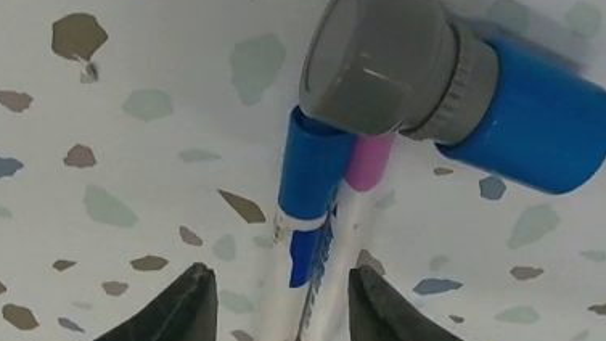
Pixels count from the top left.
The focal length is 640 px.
**Which way is the blue-capped pen at <317, 152> from the fingertips, left or right, and how far? In millimeters, please. Digits only. Use signs: + is right.**
9

**From the fingertips, how far forward (along the gripper axis) is the blue-capped pen at <317, 152>? In millimeters, please. Digits only.**
27

